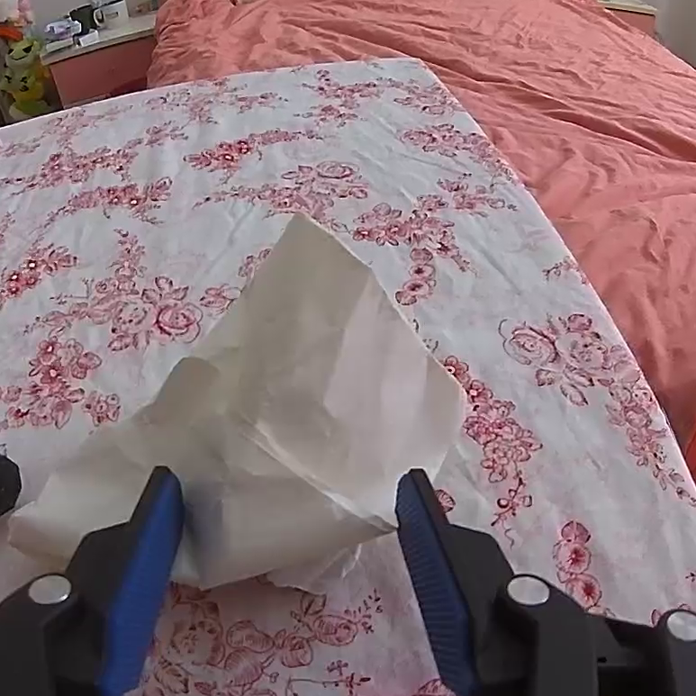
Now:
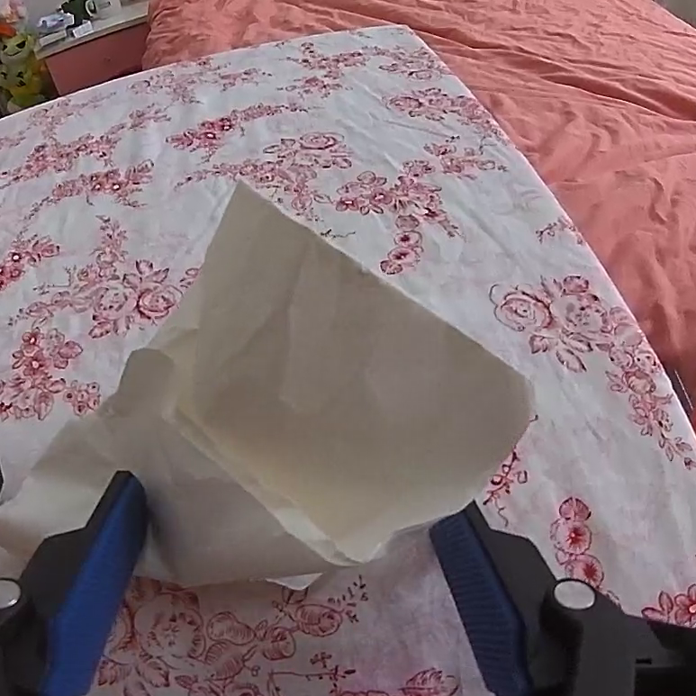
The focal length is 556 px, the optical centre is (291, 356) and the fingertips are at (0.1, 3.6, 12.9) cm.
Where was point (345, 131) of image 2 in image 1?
[360, 161]
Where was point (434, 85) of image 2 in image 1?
[447, 122]
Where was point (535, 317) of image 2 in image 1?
[541, 352]
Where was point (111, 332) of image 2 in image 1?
[130, 346]
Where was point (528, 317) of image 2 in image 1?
[534, 351]
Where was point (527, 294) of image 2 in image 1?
[534, 330]
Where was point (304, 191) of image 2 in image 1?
[322, 219]
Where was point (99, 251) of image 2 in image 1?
[117, 265]
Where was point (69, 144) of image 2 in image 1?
[85, 155]
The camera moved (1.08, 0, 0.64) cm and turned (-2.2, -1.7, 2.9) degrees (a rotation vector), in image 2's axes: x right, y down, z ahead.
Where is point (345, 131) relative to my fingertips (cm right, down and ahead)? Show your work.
Match in image 1: (360, 161)
Lens distortion: noticeable, but triangulation still works here
Corrected for the turn = (360, 161) rotated by (2.2, 1.7, -2.9) degrees = (367, 132)
Parallax in x = 367 - 345 = 22 px
Pixels from centre = 367 - 291 = 76 px
Depth = (focal length × move right - pixels from centre × move ahead) / parallax = (556 × 1.08 - 76 × 0.64) / 22 = (600.48 - 48.64) / 22 = 551.84 / 22 = 25.1 cm
Right of the camera ≈ 2.6 cm
Down from the camera ≈ -10.8 cm
From the fingertips = (right, down, depth) - fingertips = (2.6, -10.8, 25.1) - (0.1, 3.6, 12.9) = (2.5, -14.4, 12.2) cm
Is that point where the fingertips would close? no
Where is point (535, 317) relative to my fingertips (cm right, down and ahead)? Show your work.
Match in image 1: (541, 352)
Lens distortion: too large to triangulate
Estimated depth ≈ 15.6 cm
Right of the camera ≈ 7.4 cm
Down from the camera ≈ -1.2 cm
From the fingertips = (right, down, depth) - fingertips = (7.4, -1.2, 15.6) - (0.1, 3.6, 12.9) = (7.3, -4.8, 2.7) cm
Is that point where the fingertips would close? no
